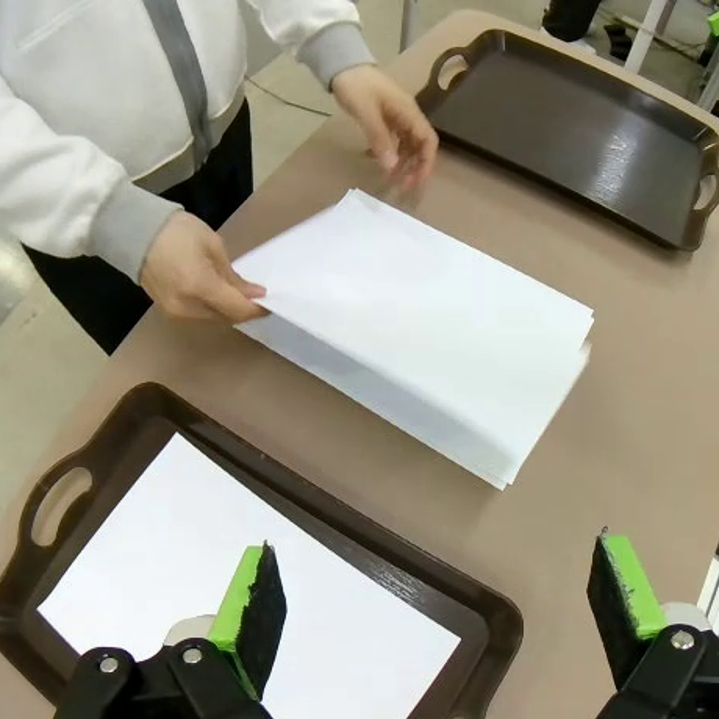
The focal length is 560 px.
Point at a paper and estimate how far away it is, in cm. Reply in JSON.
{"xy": [475, 343], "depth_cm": 53.6}
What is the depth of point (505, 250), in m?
0.59
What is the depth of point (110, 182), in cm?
37.4
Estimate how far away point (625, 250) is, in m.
0.61
